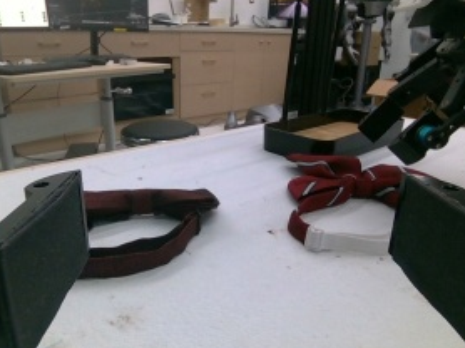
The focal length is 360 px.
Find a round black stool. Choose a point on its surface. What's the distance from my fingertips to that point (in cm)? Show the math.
Where the fingertips would meet: pixel (233, 196), depth ≈ 11.4 cm
Round black stool: pixel (151, 131), depth ≈ 143.6 cm
Forward = object depth − fingertip depth = 143.6 − 11.4 = 132.2 cm
Right of the fingertips ≈ -21.2 cm
Down from the fingertips ≈ -16.9 cm
Straight-line distance = √(forward² + right² + down²) = √(132.2² + (-21.2)² + (-16.9)²) = 135.0 cm
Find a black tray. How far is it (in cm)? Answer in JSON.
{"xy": [286, 138], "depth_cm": 42.2}
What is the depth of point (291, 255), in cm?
23.8
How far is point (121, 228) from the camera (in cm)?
27.1
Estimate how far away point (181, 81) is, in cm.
294.0
